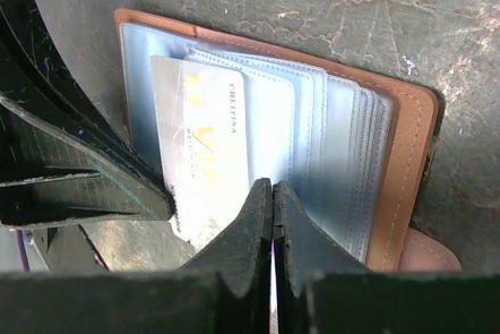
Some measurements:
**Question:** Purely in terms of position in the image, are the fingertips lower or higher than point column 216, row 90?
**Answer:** lower

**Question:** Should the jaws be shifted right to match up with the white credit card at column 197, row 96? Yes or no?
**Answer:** no

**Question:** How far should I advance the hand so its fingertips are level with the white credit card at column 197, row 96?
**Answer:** 36 millimeters

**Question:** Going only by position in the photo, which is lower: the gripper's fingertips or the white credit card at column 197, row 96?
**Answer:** the gripper's fingertips

